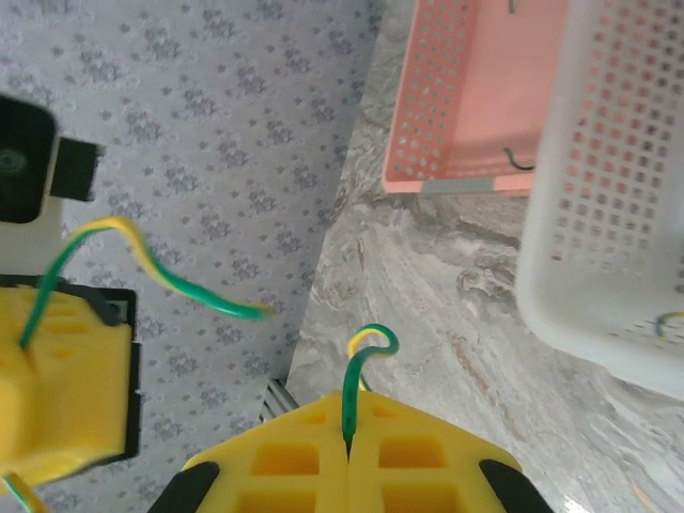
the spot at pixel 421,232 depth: 49.3 cm
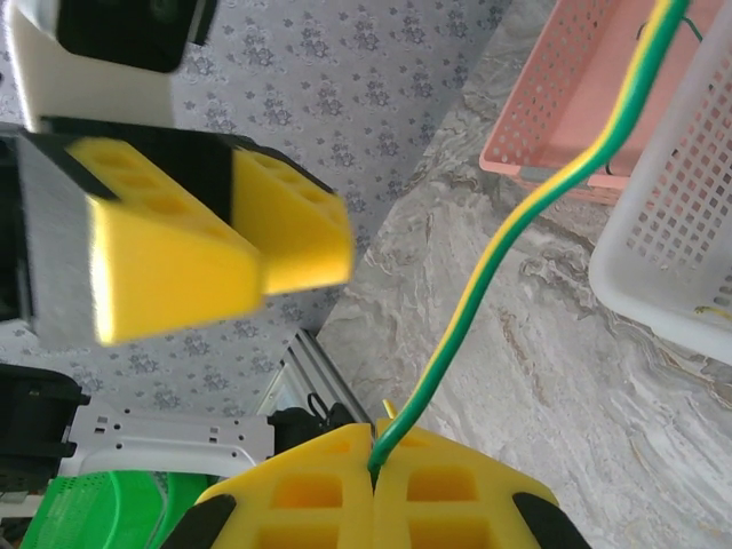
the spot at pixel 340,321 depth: 74.8 cm
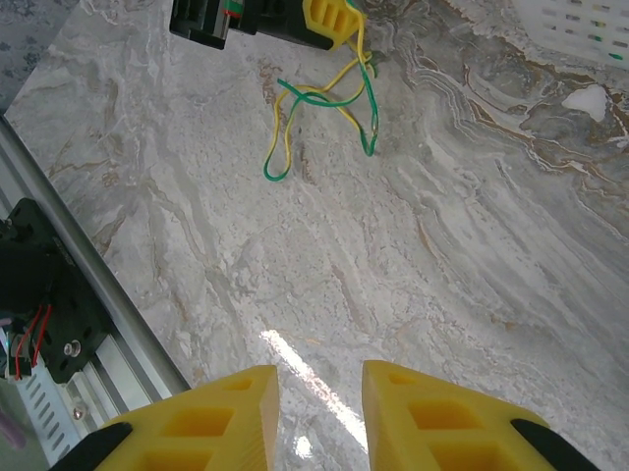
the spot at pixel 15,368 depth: 31.1 cm
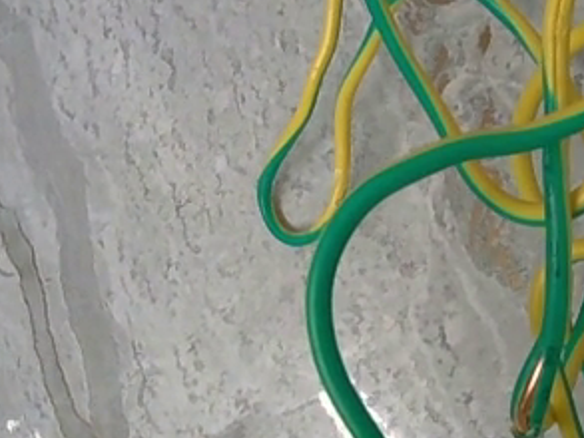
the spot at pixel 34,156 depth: 19.5 cm
